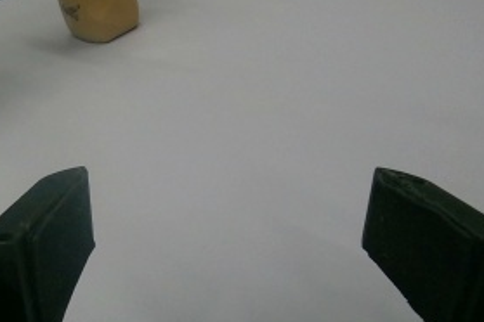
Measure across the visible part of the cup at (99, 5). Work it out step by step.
True size: about 7.7 cm
Edges: (59, 5), (137, 5)
Size in pixels = 137 - 59 = 78 px
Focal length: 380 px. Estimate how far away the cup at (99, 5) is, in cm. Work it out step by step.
Distance = focal length * true size / size in pixels = 380 * 7.7 / 78 = 37.5 cm
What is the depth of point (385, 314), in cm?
14.5
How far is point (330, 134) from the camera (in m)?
0.226
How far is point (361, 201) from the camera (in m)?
0.186
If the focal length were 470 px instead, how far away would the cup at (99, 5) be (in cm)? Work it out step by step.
Distance = focal length * true size / size in pixels = 470 * 7.7 / 78 = 46.4 cm
